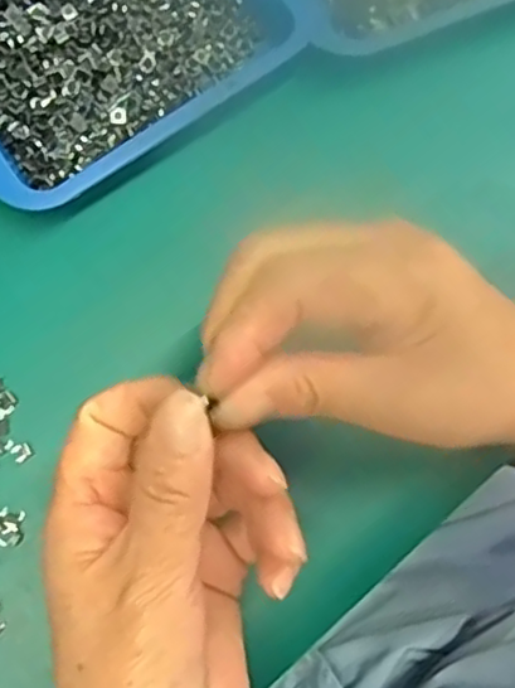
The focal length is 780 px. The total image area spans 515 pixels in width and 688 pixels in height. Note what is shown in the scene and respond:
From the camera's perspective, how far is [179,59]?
336 millimetres

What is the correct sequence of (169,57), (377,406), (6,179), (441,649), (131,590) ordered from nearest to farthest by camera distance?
1. (131,590)
2. (377,406)
3. (6,179)
4. (169,57)
5. (441,649)

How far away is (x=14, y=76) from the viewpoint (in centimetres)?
32.5

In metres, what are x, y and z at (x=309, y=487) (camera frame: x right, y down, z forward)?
(0.022, 0.062, 0.342)

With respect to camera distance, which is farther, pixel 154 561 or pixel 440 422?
pixel 440 422

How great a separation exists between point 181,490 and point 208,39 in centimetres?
21.4

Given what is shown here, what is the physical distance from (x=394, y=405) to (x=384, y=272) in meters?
0.04

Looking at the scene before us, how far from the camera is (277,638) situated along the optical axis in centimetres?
31.5

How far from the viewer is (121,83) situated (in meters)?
0.33

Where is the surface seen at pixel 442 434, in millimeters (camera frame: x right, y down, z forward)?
(56, 27, 245)

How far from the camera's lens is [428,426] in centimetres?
24.3

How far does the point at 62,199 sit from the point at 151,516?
0.15 m

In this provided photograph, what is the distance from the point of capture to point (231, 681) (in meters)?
0.24

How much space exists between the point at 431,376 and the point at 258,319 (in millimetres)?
55

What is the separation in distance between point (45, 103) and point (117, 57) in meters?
0.04

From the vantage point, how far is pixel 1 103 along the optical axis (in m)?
0.32

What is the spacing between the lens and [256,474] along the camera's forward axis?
238 millimetres

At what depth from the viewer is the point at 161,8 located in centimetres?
34.0

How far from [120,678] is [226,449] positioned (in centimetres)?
7.2

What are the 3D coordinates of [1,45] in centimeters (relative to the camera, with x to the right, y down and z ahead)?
(-11.0, -12.9, 32.6)

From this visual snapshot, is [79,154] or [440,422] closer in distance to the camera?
[440,422]

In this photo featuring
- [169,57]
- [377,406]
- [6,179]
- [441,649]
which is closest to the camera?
[377,406]

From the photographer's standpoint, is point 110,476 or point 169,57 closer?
point 110,476
